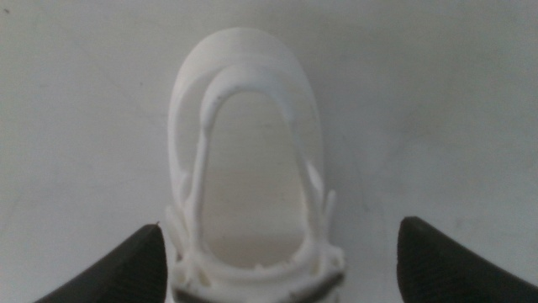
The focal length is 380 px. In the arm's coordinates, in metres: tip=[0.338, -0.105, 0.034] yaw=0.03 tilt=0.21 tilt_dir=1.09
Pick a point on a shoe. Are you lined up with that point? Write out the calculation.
Shoe: at (248, 169)
Spot straight below the gripper: (279, 228)
Offset right in the picture ≈ -0.010 m
Offset up in the picture ≈ 0.021 m
Picture right, in the arm's axes = (cos(yaw), sin(yaw)) = (cos(0.03), sin(0.03)) = (1.000, 0.030)
Picture up, in the arm's axes = (-sin(yaw), cos(yaw)) = (-0.030, 1.000)
Move = offset right × picture right + offset up × picture up = -0.010 × (1.000, 0.030) + 0.021 × (-0.030, 1.000) = (-0.011, 0.021) m
Goal = tip + move = (0.338, -0.105) + (-0.011, 0.021) = (0.327, -0.084) m
Distance to move = √((-0.011)² + 0.021²) = 0.024 m
Lined up (within 0.02 m)? 0.024 ≥ 0.02, so no
